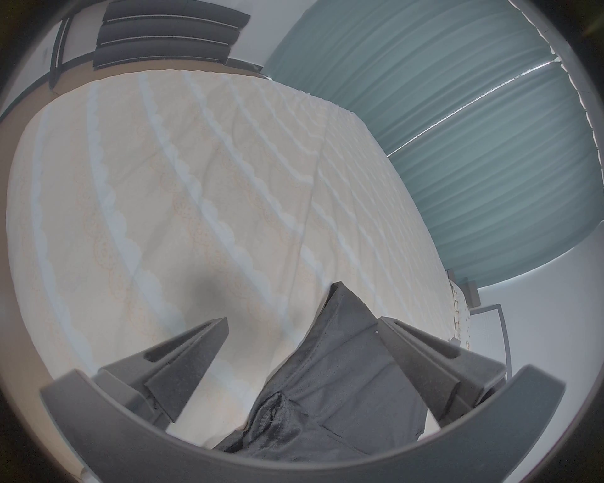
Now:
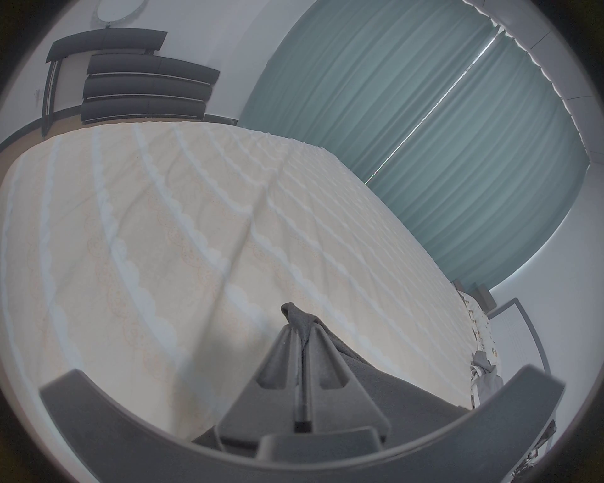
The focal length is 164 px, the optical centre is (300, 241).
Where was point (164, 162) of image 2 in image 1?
[226, 119]
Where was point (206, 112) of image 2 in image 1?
[229, 56]
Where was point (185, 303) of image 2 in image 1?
[274, 258]
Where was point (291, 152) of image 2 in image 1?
[329, 117]
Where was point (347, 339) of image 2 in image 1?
[369, 296]
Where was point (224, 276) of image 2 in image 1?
[298, 238]
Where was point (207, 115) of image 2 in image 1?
[230, 59]
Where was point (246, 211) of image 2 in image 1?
[305, 180]
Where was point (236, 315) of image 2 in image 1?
[306, 269]
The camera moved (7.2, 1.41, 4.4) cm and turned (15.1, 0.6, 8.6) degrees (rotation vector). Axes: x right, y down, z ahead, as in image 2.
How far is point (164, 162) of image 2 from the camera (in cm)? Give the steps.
In image 1: (226, 119)
Lens distortion: too large to triangulate
Depth by eye ≈ 18.9 cm
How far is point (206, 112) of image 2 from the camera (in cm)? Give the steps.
In image 1: (229, 56)
Lens distortion: too large to triangulate
Depth by eye ≈ 133.9 cm
